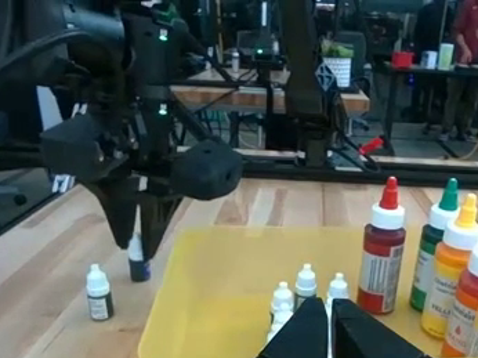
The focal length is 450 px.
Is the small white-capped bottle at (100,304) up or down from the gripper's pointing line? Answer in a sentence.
For pointing at the small white-capped bottle at (100,304), the required vertical shift in the end effector's frame is down.
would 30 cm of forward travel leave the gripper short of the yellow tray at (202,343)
No
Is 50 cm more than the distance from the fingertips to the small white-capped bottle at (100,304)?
Yes
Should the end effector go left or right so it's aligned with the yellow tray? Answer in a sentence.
To center on the yellow tray, the arm must translate left.
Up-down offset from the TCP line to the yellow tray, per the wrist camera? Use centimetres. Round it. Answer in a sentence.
The vertical component of the yellow tray's offset from the gripper axis, in the wrist image, is 14 cm down.
